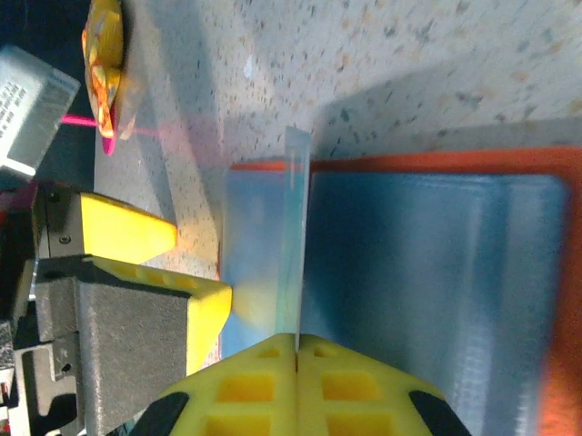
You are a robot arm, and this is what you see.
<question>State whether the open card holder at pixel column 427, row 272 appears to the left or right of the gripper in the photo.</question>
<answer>right</answer>
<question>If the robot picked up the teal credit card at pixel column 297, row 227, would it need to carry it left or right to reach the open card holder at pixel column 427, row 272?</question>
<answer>right</answer>
